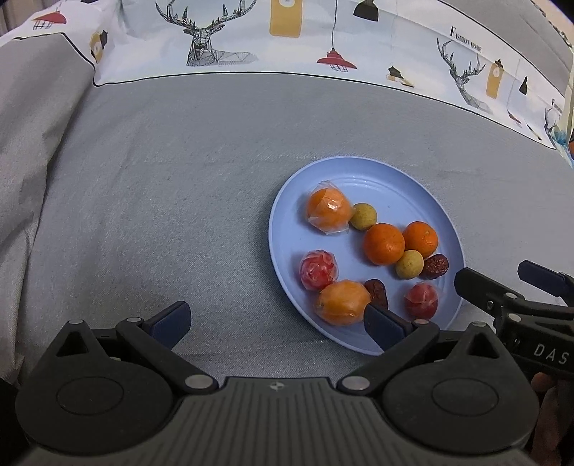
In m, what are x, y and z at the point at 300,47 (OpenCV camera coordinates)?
(0.041, -0.372, 0.418)

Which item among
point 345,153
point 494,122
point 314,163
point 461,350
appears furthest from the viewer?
point 494,122

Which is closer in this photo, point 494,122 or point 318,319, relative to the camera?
point 318,319

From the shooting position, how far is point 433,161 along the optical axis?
33.0cm

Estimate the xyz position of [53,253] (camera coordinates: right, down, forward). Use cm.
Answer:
(-22.4, 1.4, 19.5)

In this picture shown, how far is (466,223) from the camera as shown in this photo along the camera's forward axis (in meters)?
0.283

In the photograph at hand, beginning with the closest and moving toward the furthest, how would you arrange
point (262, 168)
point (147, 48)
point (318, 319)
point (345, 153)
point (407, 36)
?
point (318, 319), point (262, 168), point (345, 153), point (147, 48), point (407, 36)

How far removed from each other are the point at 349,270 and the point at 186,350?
0.153m

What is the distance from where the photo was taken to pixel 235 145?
0.949ft

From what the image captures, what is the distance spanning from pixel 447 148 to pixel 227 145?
1.124 feet

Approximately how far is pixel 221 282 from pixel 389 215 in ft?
0.604

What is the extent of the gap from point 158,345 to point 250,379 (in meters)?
0.035

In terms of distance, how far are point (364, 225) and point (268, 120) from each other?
0.606ft

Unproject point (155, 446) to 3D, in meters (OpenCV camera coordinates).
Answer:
(-0.024, 0.040, 0.036)

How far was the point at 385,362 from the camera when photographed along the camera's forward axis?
0.068 meters

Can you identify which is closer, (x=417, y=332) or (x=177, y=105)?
(x=417, y=332)

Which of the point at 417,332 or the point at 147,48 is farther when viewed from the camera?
the point at 147,48

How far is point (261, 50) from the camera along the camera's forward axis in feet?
1.331

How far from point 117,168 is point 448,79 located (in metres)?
0.728

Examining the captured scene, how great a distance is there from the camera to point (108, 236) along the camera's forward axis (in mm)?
214

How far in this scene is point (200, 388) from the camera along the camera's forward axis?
58 mm

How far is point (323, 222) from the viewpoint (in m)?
0.230

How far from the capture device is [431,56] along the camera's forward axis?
1.477 feet
